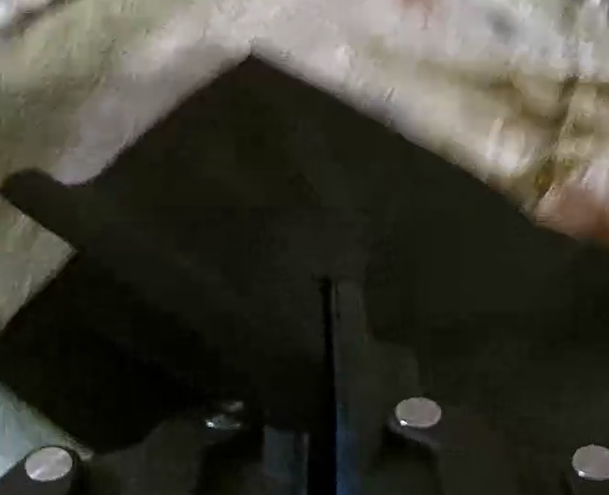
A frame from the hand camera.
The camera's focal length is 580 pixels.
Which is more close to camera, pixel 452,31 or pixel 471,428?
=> pixel 471,428
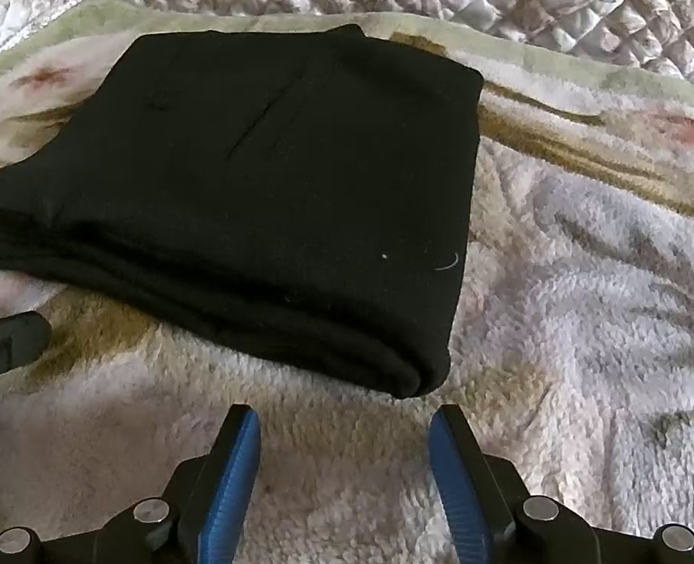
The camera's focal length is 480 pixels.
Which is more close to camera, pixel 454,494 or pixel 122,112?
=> pixel 454,494
